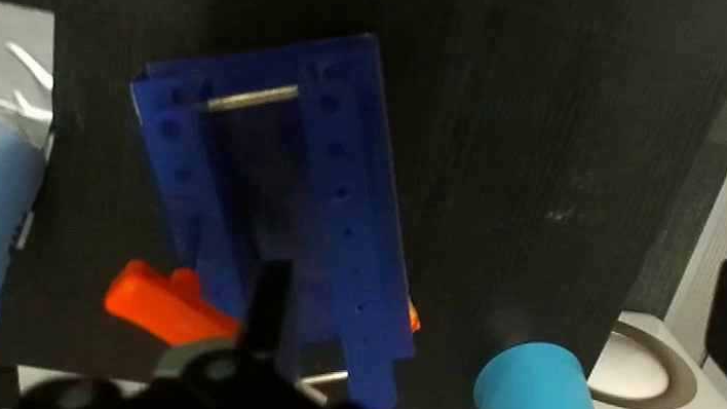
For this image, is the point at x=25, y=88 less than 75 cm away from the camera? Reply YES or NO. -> YES
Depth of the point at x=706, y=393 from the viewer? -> Around 182 cm.
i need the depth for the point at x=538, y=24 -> Somewhere near 44 cm.
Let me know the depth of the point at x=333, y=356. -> The point at x=333, y=356 sits about 49 cm away.
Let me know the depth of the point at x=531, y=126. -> Somewhere near 46 cm.
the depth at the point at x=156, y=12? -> The camera is 43 cm from the point at x=156, y=12.
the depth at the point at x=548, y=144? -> I'd say 47 cm.
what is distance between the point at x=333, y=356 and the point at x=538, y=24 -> Straight line: 24 cm.
